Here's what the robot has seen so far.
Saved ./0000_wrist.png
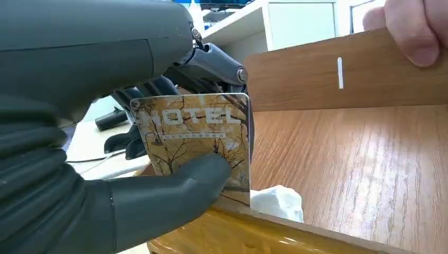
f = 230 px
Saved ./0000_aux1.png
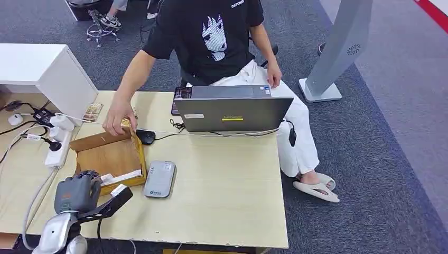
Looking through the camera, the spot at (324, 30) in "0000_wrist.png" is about 18.9in away.
